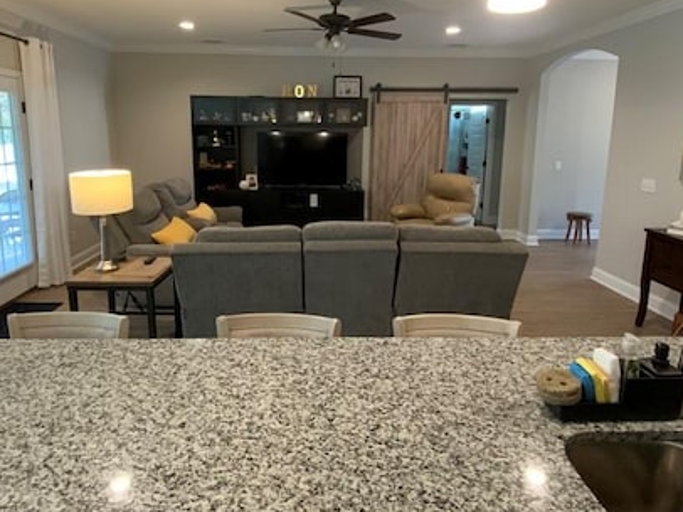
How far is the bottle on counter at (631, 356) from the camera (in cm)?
115.0
